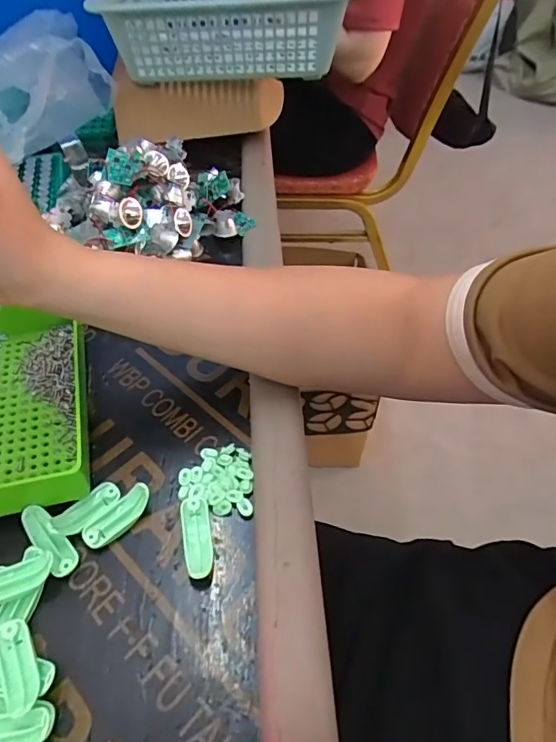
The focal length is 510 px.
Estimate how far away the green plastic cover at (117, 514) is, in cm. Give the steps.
Edge pixels: (85, 543), (149, 492)
Actual size ≈ 4.6 cm
Apparent size = √((149 − 85)² + (543 − 492)²) = 82 px
Distance = focal length × actual size / apparent size = 510 × 4.6 / 82 = 28.6 cm
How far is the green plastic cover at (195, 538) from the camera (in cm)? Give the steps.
Edge pixels: (193, 496), (201, 580)
Actual size ≈ 4.6 cm
Apparent size = √((201 − 193)² + (580 − 496)²) = 84 px
Distance = focal length × actual size / apparent size = 510 × 4.6 / 84 = 27.9 cm
